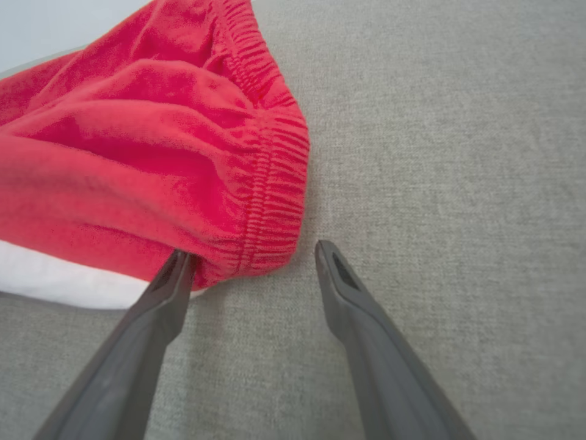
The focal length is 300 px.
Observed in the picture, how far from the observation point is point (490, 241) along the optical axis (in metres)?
0.106

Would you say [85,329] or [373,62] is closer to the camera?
[85,329]

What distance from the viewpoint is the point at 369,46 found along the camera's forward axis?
7.49 inches

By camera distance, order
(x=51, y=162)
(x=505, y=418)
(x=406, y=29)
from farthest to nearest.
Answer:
(x=406, y=29) > (x=51, y=162) > (x=505, y=418)

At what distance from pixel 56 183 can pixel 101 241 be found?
0.087 feet

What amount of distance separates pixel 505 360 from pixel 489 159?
75 millimetres

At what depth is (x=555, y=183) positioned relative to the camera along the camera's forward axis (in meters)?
0.114

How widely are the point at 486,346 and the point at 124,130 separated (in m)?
0.139

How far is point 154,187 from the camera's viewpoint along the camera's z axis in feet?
0.334

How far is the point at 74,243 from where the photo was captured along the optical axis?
0.369 ft

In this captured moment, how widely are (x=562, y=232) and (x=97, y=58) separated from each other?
255 mm

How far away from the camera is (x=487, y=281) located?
3.90 inches

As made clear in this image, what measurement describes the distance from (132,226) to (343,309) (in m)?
0.079

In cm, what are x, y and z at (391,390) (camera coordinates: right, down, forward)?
(2.1, 3.6, 6.2)

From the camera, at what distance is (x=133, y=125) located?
0.106 m

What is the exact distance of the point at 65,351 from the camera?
11.3 centimetres

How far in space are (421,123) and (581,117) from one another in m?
0.061

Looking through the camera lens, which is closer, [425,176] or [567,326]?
[567,326]

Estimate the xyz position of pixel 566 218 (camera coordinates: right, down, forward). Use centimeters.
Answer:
(9.2, 0.0, 10.6)

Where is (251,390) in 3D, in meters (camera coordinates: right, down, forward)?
(-0.013, 0.055, 0.092)

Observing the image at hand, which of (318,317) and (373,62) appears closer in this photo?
(318,317)

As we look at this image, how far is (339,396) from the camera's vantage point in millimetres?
88

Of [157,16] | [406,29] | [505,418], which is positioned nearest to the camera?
[505,418]
